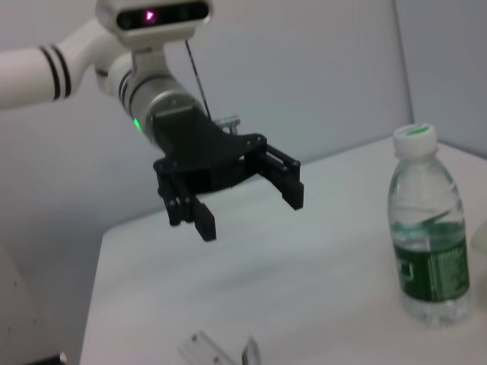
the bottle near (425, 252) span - 18 cm
